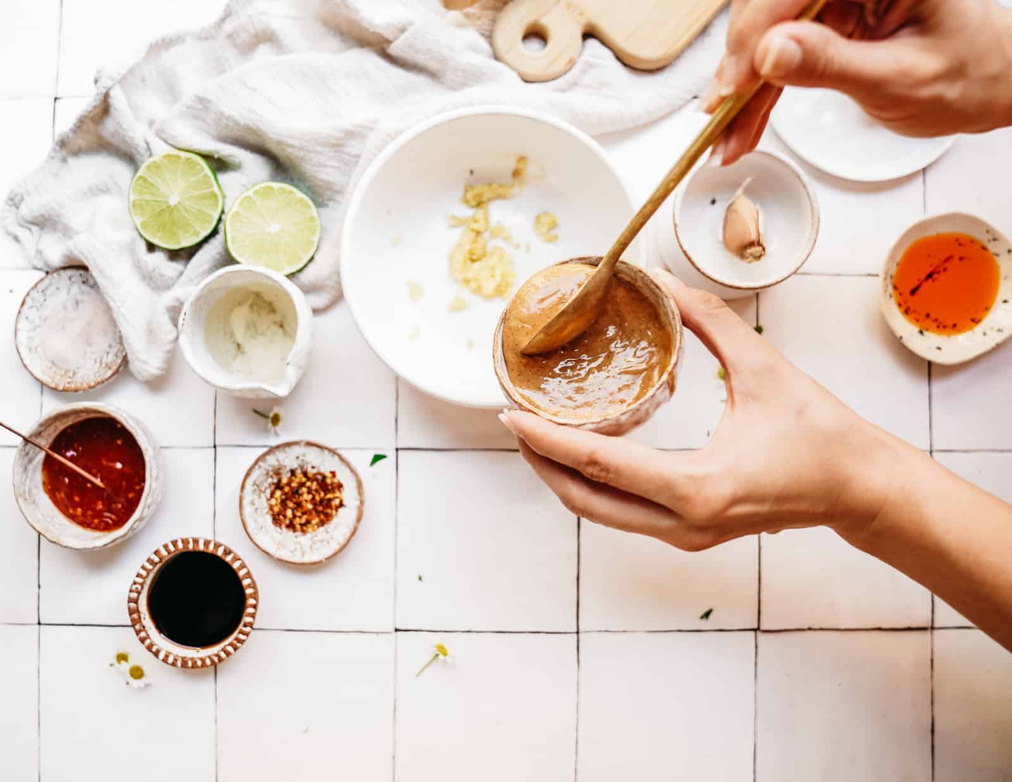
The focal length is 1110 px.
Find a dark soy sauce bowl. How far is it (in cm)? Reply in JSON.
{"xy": [193, 607], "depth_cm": 62.9}
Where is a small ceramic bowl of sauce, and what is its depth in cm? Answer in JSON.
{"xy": [598, 355], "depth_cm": 50.7}
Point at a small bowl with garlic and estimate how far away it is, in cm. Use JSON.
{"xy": [744, 224], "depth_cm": 59.7}
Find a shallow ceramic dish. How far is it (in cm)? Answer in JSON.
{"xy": [426, 237], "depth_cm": 63.3}
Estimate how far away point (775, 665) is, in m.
0.65
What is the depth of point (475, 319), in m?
0.63
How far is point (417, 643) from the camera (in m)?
0.64
